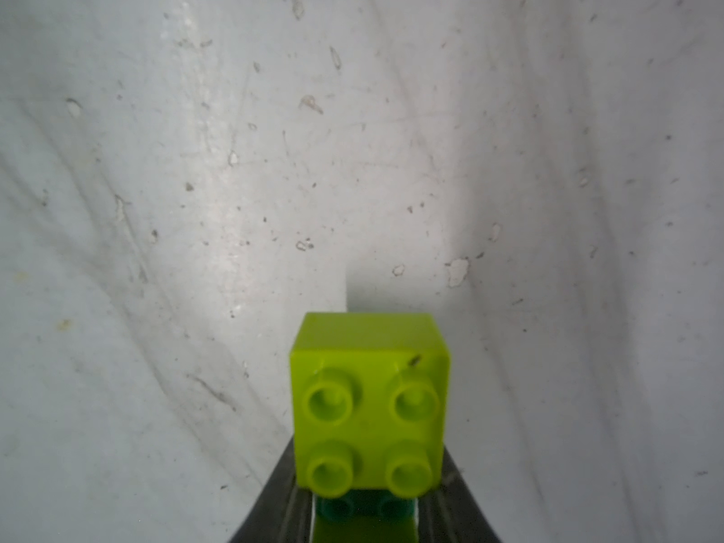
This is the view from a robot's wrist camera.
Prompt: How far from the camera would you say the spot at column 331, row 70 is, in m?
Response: 0.080 m

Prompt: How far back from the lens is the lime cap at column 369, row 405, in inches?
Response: 2.4 in

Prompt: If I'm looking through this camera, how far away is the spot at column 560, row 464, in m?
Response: 0.115 m

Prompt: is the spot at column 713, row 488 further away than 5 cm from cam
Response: yes

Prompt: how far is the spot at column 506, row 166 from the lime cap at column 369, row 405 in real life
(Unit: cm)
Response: 7.2 cm

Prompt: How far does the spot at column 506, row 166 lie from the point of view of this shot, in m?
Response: 0.087 m

